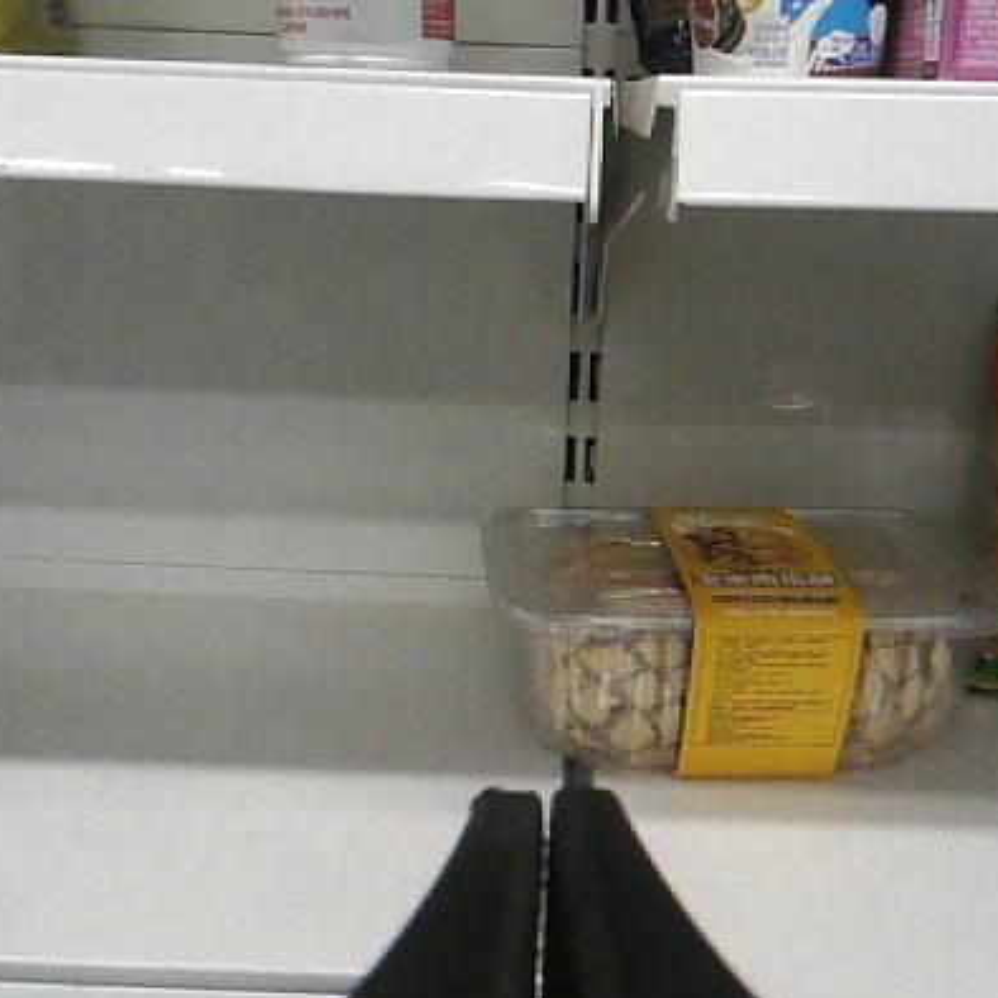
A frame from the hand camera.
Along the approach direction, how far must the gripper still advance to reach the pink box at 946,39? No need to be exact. 32cm
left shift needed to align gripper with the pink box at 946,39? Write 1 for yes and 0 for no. 0
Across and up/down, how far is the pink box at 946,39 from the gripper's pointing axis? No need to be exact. 13cm right, then 8cm up
